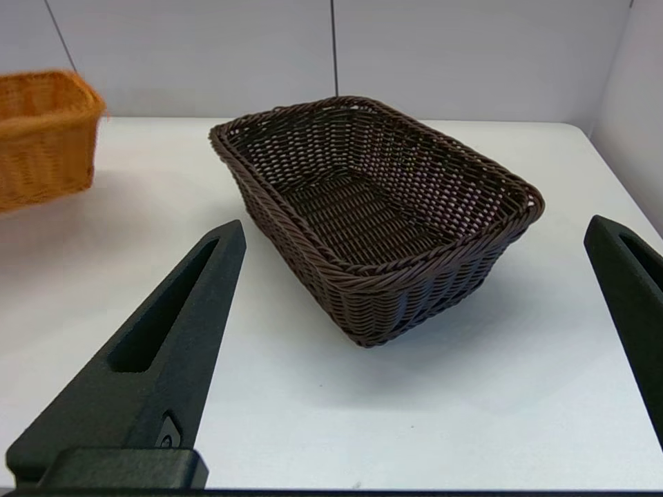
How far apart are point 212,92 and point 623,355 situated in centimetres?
63.9

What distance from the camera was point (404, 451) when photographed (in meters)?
0.272

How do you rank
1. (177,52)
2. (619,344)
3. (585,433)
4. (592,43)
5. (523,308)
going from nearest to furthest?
(585,433) → (619,344) → (523,308) → (592,43) → (177,52)

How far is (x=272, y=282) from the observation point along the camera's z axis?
15.90 inches

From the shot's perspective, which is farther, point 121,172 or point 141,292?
point 121,172

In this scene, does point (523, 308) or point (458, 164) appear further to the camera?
point (458, 164)

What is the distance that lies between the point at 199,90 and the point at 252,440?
0.566 metres

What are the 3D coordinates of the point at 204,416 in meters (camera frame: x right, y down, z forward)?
(-0.082, 0.111, 0.301)

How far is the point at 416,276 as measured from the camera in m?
0.275

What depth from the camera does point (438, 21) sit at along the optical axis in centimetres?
59.0

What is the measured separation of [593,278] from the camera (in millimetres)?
379

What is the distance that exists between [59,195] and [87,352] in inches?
7.83

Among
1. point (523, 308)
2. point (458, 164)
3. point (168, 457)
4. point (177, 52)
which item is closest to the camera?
point (168, 457)

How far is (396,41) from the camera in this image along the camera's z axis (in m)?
0.615

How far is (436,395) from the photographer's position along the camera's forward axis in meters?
0.300

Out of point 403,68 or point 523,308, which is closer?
point 523,308

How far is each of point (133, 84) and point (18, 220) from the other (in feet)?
0.971

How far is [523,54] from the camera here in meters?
0.602

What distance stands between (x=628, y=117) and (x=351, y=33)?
0.388 m

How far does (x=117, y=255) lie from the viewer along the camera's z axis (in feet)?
1.486

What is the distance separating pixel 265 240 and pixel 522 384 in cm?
27.1

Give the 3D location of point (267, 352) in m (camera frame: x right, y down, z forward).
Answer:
(-0.047, 0.079, 0.343)

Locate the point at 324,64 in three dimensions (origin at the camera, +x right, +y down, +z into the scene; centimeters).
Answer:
(-0.9, -26.6, 64.9)
